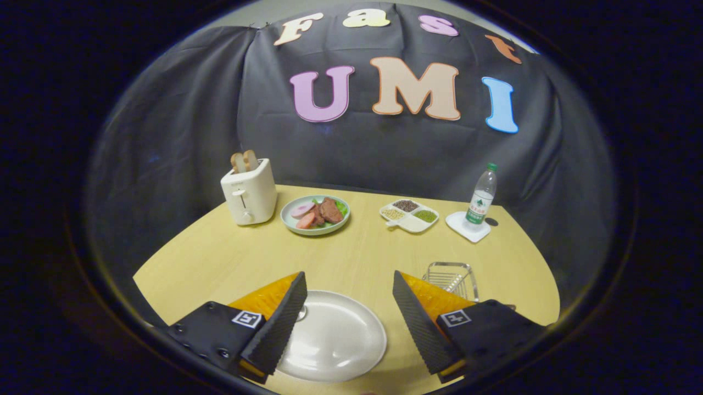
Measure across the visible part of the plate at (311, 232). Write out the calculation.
Physical size ~ 21.1 cm
Edge pixels: (280, 215), (350, 215)
Size in pixels = 350 - 280 = 70 px
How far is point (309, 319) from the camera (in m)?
0.229
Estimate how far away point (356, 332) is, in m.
0.208
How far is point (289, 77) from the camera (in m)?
0.569
